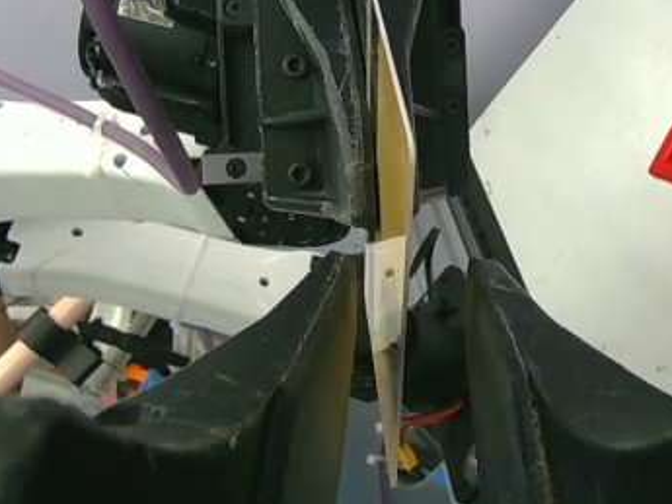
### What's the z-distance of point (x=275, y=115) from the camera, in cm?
That's 21.0 centimetres.

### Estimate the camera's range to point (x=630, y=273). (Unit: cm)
49.1 centimetres.

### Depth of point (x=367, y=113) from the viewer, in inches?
6.1 inches from the camera.

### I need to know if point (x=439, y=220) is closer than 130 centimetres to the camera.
Yes

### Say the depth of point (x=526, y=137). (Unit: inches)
Maybe 25.8 inches.

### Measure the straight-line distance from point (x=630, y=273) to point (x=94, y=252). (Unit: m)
They're about 0.342 metres apart.

